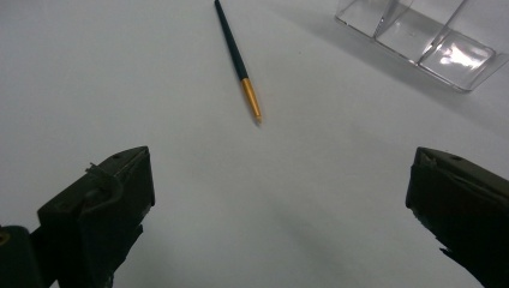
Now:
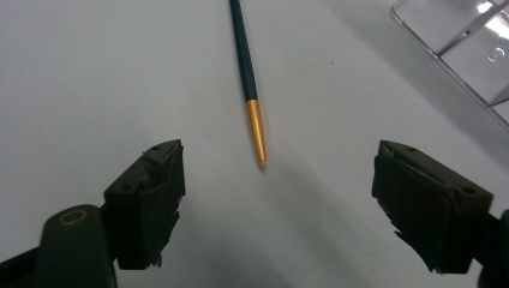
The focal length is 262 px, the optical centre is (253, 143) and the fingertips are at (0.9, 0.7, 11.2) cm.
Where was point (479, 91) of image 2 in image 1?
[408, 56]
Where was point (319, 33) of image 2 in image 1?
[287, 35]
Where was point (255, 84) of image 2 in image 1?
[244, 67]
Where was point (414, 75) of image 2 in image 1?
[360, 52]
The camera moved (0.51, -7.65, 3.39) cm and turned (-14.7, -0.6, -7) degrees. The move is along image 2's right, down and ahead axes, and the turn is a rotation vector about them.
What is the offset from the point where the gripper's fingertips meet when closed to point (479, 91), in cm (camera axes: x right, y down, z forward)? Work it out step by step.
In image 1: (408, 56)
Lens distortion: small
With the camera's turn undone = (408, 56) rotated by (14.7, 0.6, 7) degrees = (446, -5)
Disparity in y = -5 - 91 = -96 px
Pixels from centre = -5 - 143 = -148 px
Depth = (focal length * move down - pixels from centre * move ahead) / disparity = (262 * (-7.65) - (-148) * 3.39) / (-96) = (-2004.3 - (-501.72)) / (-96) = -1502.58 / (-96) = 15.7 cm
Right of the camera = (x - centre x) * depth / focal length = (479 - 253) * 15.7 / 262 = 13.5 cm
Down from the camera = (y - centre y) * depth / focal length = (91 - 143) * 15.7 / 262 = -3.1 cm
From the fingertips = (right, down, depth) - fingertips = (13.5, -3.1, 15.7) - (0.9, 0.7, 11.2) = (12.6, -3.8, 4.5) cm
If I closed now, would that point be between the fingertips? no
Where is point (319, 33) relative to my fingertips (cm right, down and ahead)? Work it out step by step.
In image 1: (287, 35)
Lens distortion: small
With the camera's turn undone = (287, 35) rotated by (14.7, 0.6, 7) degrees = (315, -49)
Disparity in y = -49 - 33 = -82 px
Pixels from centre = -49 - 143 = -192 px
Depth = (focal length * move down - pixels from centre * move ahead) / disparity = (262 * (-7.65) - (-192) * 3.39) / (-82) = (-2004.3 - (-650.88)) / (-82) = -1353.42 / (-82) = 16.5 cm
Right of the camera = (x - centre x) * depth / focal length = (319 - 253) * 16.5 / 262 = 4.2 cm
Down from the camera = (y - centre y) * depth / focal length = (33 - 143) * 16.5 / 262 = -6.9 cm
From the fingertips = (right, down, depth) - fingertips = (4.2, -6.9, 16.5) - (0.9, 0.7, 11.2) = (3.3, -7.6, 5.3) cm
If I closed now, would that point be between the fingertips? no
